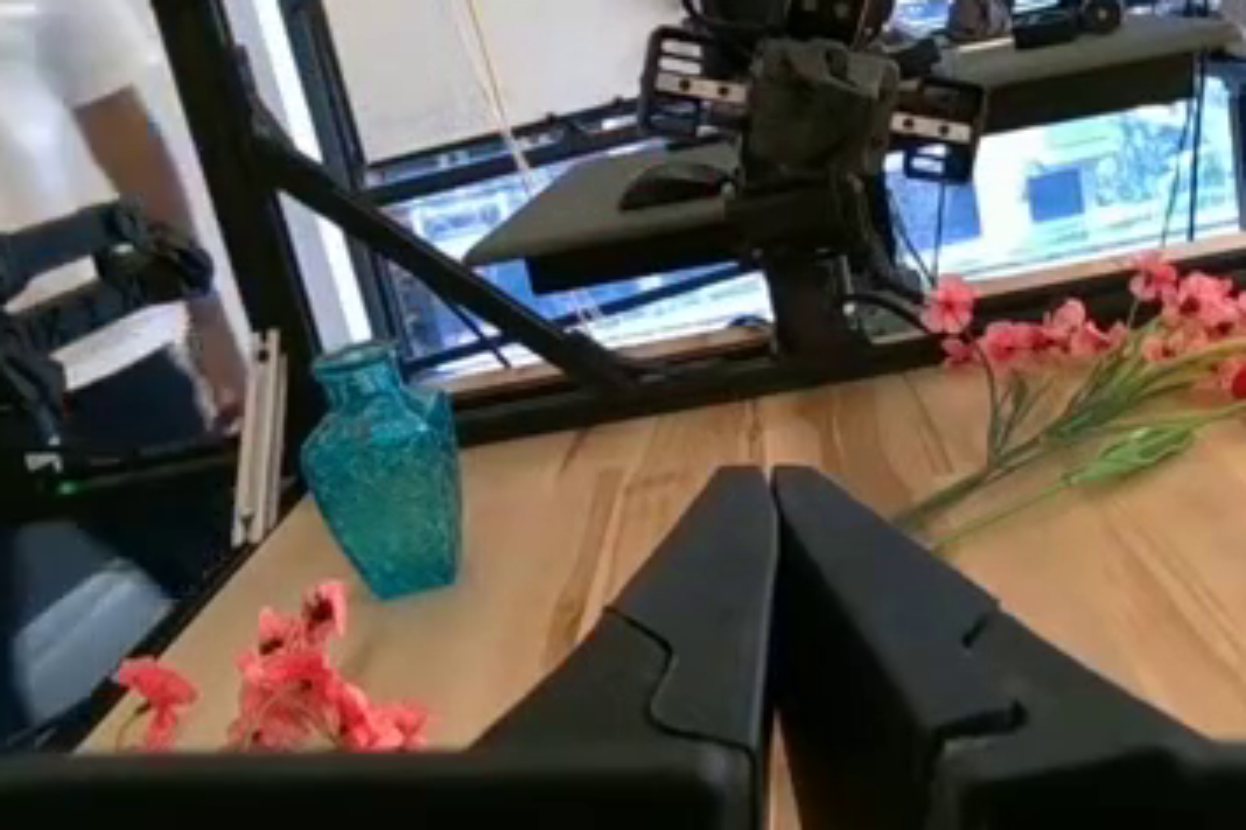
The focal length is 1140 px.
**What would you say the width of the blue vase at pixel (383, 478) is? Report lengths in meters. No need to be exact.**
0.08 m

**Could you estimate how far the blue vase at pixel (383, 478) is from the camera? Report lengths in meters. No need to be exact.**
0.57 m

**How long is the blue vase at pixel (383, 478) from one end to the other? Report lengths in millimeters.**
132 mm

